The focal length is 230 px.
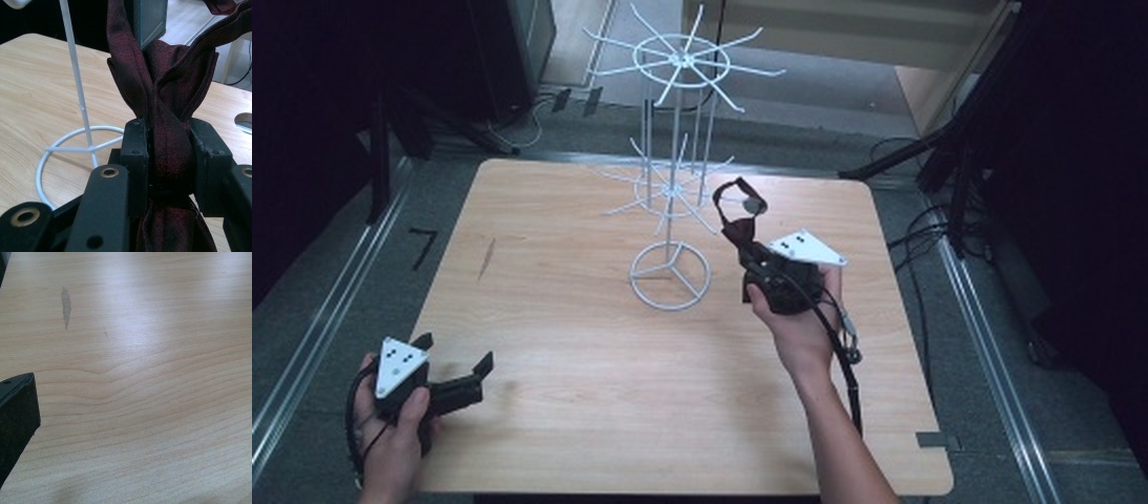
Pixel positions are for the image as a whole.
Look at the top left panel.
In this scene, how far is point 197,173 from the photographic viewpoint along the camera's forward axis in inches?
3.26

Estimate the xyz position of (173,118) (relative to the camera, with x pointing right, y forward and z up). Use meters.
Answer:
(0.020, 0.091, 0.003)

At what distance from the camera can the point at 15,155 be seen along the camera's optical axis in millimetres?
306

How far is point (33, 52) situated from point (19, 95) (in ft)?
0.513

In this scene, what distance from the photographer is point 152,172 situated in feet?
0.291

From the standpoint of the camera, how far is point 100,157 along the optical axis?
0.957 ft

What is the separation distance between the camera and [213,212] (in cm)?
7.8

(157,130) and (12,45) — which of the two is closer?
(157,130)

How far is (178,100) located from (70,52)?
124 millimetres

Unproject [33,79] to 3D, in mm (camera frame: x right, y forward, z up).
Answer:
(-167, 432, 85)

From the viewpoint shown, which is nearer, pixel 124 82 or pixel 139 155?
pixel 139 155

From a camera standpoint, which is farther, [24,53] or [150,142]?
[24,53]

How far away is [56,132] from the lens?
330 millimetres

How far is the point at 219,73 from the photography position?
4.932ft

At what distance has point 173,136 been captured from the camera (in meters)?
0.089

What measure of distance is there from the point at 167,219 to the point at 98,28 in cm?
163.4

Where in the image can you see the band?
(165, 89)
